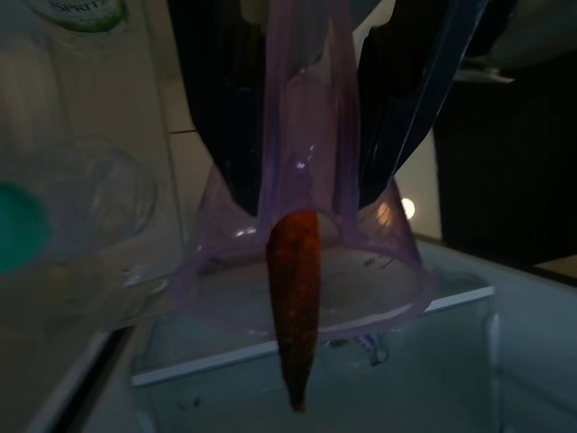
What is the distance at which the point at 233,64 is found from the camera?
2.54 inches

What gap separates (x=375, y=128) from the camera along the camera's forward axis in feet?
0.241

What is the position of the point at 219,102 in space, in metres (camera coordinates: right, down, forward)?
(-0.013, -0.023, 0.067)

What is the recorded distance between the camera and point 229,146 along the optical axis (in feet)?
0.244

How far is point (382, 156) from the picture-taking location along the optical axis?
77 millimetres

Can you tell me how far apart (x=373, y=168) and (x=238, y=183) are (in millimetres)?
30

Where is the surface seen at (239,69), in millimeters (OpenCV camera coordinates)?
(-9, -28, 65)

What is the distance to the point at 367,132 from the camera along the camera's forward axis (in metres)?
0.076

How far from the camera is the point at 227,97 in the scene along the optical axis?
2.62 inches

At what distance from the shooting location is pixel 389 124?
72 mm

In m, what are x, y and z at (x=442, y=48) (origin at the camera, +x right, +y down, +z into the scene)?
(0.027, -0.030, 0.062)

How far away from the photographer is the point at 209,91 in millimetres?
66

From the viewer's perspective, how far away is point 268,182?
8.1 centimetres
